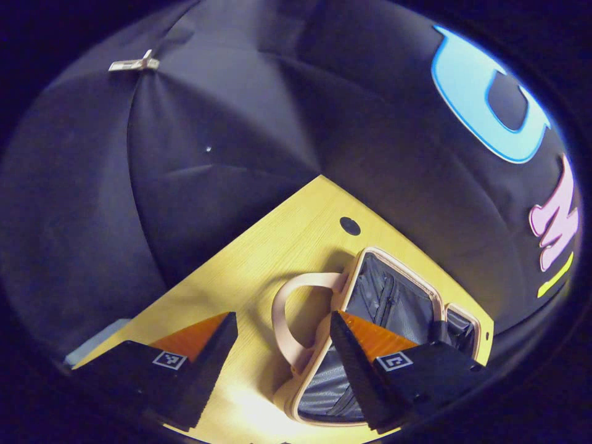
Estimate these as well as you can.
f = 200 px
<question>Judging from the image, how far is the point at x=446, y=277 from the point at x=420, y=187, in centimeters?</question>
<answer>34.8 centimeters.</answer>
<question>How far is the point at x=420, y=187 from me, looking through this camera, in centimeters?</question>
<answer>36.1 centimeters.</answer>
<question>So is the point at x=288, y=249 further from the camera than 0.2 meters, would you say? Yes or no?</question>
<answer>Yes.</answer>
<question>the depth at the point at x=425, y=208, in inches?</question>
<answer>15.2 inches.</answer>
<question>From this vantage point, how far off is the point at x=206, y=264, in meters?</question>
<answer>0.253 meters.</answer>
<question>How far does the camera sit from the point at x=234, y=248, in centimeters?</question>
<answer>28.9 centimeters.</answer>
